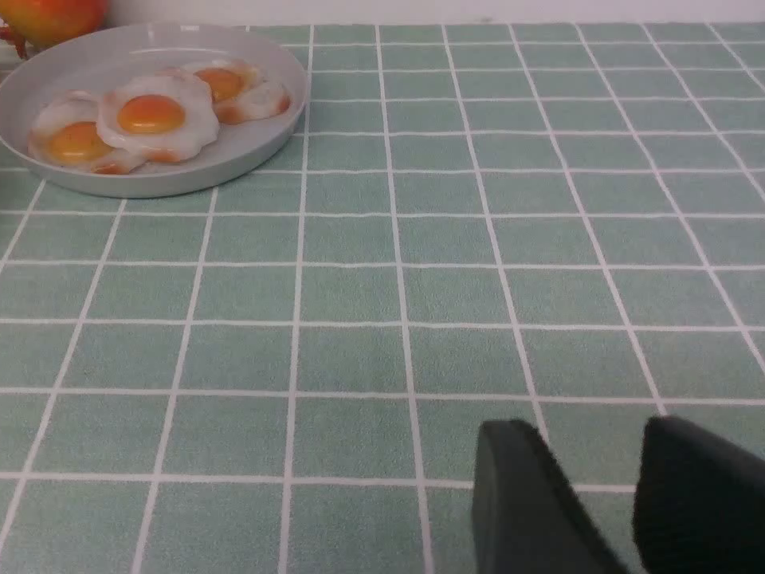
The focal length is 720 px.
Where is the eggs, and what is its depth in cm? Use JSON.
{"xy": [151, 115], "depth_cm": 41.8}
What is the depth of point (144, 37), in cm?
50.6
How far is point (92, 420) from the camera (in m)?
0.284
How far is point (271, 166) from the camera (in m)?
0.412
